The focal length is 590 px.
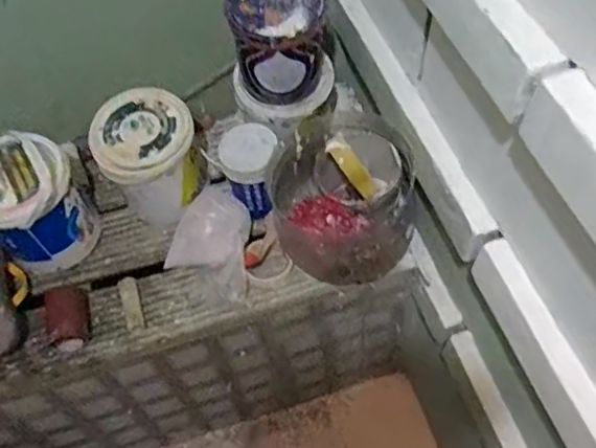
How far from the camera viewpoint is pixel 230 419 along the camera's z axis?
1390 millimetres

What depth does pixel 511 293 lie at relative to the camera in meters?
0.76

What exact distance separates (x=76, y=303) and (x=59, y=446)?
1.180 ft

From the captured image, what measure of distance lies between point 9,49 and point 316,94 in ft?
1.99

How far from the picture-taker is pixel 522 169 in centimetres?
66.6

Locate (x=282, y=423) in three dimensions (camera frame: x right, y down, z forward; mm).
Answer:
(-36, 477, 1413)

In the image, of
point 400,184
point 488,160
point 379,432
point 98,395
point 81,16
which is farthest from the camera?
point 379,432

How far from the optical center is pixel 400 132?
93.1 cm

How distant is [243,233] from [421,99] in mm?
383

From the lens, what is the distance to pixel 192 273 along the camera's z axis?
3.403 feet

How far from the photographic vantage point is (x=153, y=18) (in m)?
1.42

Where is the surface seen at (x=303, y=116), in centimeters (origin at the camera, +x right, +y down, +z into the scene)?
(1.0, -18.6, 102.4)

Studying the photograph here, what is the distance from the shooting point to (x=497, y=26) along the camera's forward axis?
583 mm

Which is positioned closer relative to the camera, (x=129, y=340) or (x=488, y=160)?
(x=488, y=160)

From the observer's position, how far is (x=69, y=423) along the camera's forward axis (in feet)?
3.80

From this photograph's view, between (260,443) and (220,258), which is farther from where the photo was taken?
(260,443)

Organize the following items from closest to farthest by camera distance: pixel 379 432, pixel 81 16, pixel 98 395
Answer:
pixel 98 395, pixel 81 16, pixel 379 432

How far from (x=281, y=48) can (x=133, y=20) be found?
2.161 ft

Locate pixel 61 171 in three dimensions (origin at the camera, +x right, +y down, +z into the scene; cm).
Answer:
(-37.9, -8.4, 94.4)

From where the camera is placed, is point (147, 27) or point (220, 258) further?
point (147, 27)

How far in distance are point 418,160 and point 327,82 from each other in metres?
0.25

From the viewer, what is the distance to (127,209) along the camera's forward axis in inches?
45.70

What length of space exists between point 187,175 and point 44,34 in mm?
439
